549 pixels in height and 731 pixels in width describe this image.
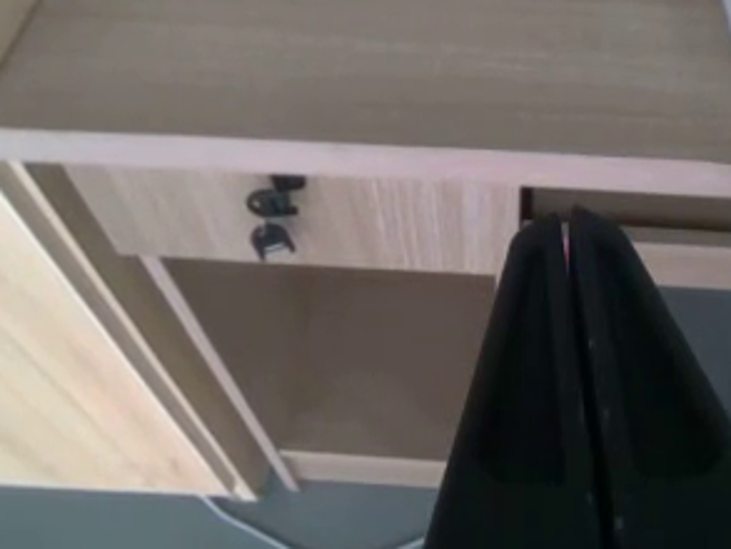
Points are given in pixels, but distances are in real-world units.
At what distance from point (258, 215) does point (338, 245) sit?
5.7 centimetres

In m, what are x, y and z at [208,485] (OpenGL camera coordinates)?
(-0.178, -0.243, -0.990)

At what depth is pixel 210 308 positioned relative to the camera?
2.514ft

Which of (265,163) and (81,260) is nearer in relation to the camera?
(265,163)

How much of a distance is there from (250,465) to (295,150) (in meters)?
0.628

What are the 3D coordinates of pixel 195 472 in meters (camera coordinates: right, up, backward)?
(-0.186, -0.222, -0.960)

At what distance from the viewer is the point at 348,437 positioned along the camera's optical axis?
1.005m

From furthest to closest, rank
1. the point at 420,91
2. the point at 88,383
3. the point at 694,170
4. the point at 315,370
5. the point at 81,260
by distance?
the point at 315,370 > the point at 88,383 > the point at 81,260 > the point at 420,91 > the point at 694,170

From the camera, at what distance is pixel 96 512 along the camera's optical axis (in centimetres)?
113.5

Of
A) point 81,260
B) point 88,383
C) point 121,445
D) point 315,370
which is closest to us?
point 81,260

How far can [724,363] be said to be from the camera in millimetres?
1114

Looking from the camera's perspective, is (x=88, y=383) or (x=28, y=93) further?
(x=88, y=383)

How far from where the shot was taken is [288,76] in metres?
0.509

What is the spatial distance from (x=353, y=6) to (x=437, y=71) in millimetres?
84

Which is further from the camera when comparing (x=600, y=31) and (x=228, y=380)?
(x=228, y=380)

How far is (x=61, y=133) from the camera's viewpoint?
1.651ft

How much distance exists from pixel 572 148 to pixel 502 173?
4.2 centimetres

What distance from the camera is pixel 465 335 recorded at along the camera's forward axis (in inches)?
42.08

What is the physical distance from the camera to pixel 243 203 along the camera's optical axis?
0.554 m

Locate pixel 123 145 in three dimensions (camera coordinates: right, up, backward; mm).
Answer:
(-137, 74, -502)

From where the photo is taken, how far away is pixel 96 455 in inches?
37.19

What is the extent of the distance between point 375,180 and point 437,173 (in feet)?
0.173

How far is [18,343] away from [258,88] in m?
0.367
